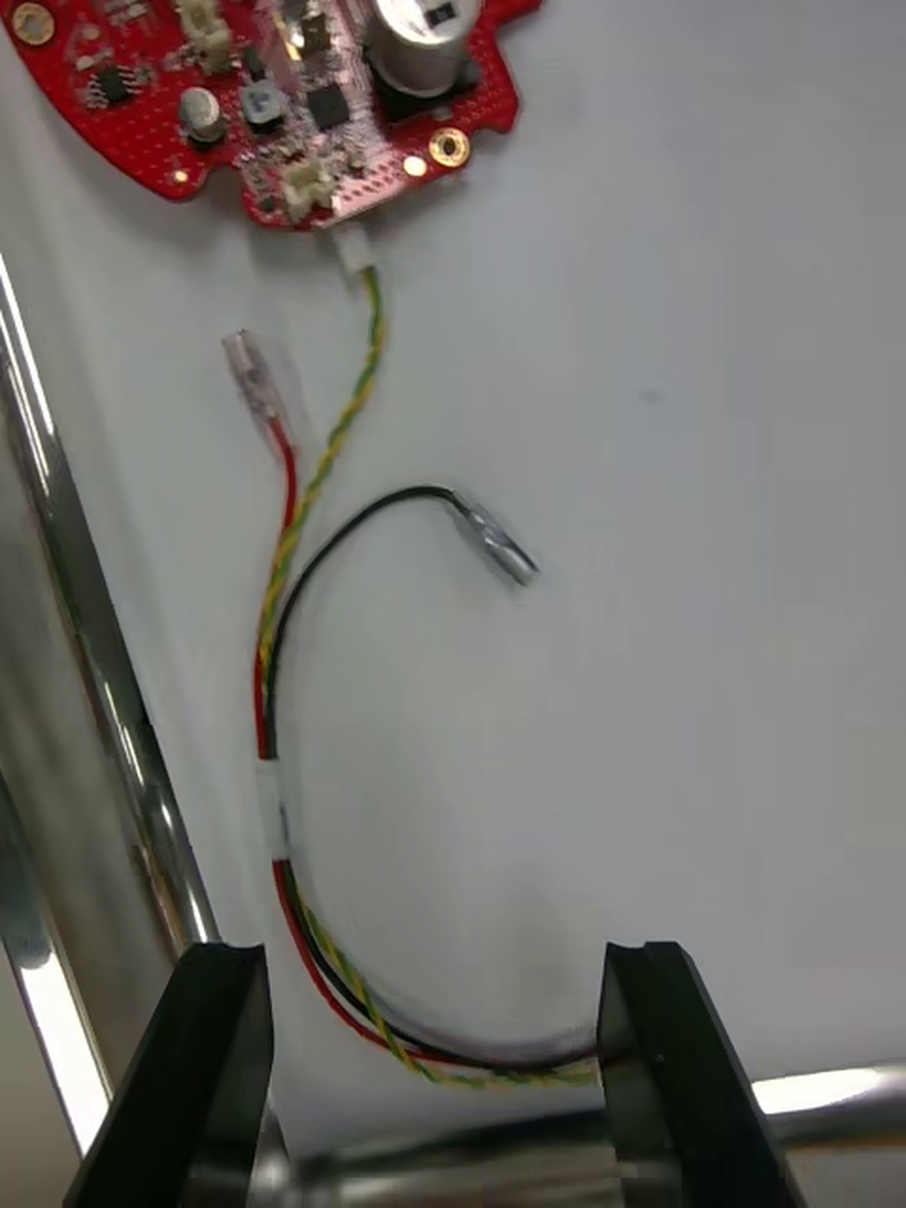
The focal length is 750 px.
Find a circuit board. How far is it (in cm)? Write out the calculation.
Location: (321, 136)
Edges: (61, 115), (516, 115)
Size in pixels = 516 - 61 = 455 px
Actual size ≈ 7.6 cm
Depth = focal length * actual size / size in pixels = 750 * 7.6 / 455 = 12.5 cm
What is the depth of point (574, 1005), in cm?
16.8
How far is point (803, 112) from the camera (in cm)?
13.0
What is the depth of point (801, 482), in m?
0.143
